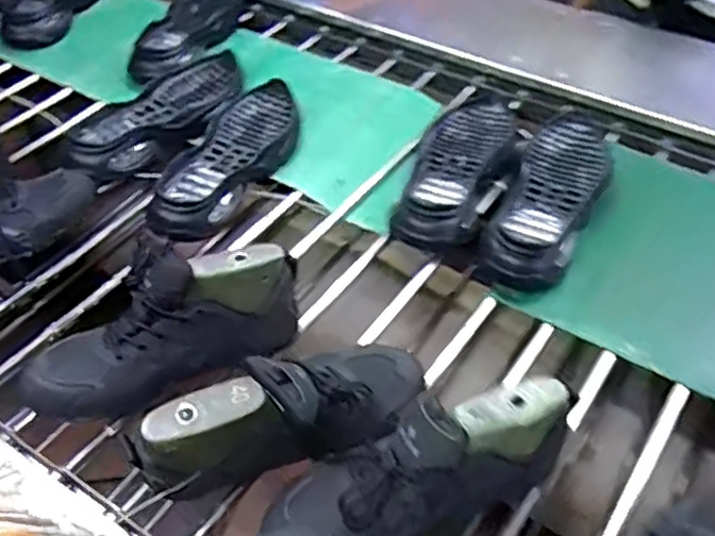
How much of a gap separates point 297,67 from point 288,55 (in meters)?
0.040

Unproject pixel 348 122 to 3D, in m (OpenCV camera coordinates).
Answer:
(-0.017, -0.218, 1.120)

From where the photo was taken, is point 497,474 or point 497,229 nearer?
point 497,474

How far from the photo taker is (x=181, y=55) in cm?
117.1

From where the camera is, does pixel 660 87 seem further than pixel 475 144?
Yes

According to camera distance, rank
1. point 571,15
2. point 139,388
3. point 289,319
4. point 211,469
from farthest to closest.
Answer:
1. point 571,15
2. point 289,319
3. point 139,388
4. point 211,469

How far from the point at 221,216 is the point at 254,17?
604 millimetres

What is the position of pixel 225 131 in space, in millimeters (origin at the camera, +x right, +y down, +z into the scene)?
(-185, -186, 1006)

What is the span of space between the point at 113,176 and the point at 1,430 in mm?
429

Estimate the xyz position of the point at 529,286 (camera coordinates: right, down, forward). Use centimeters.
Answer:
(19.2, 2.3, 83.4)

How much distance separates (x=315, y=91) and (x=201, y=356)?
60.3 cm

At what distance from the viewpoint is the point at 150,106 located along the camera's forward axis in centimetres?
106.9

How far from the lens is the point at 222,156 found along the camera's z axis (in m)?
0.982

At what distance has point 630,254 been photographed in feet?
2.937

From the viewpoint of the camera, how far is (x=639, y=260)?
89.1cm

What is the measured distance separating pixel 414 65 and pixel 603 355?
64.3 cm

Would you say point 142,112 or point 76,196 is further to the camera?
point 142,112

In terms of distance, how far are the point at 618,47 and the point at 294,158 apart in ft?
2.126

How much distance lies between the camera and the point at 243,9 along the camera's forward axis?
130.8cm

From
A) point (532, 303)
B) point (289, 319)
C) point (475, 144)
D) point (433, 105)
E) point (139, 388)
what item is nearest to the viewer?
point (139, 388)

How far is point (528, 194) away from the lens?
0.922m

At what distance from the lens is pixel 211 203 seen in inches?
35.61

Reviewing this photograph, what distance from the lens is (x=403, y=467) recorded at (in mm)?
550
